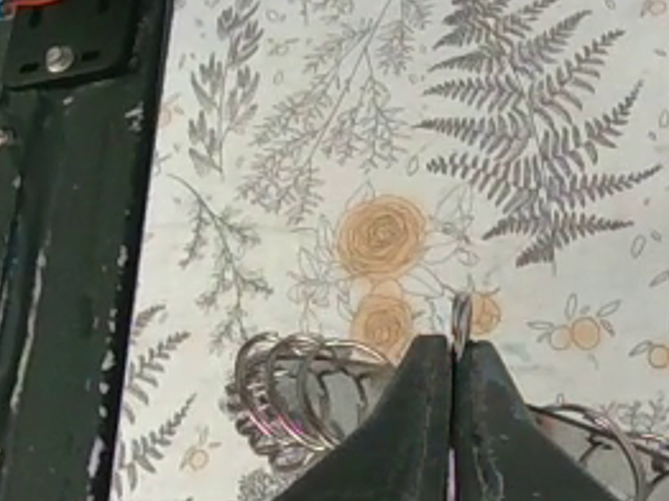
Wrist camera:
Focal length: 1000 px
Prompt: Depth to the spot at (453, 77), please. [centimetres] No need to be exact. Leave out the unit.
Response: 45

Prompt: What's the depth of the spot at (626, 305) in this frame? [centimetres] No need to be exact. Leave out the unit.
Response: 37

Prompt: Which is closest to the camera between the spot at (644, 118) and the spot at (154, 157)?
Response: spot at (644, 118)

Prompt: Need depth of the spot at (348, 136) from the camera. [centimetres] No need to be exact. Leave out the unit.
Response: 46

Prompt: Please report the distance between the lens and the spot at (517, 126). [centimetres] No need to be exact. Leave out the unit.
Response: 43

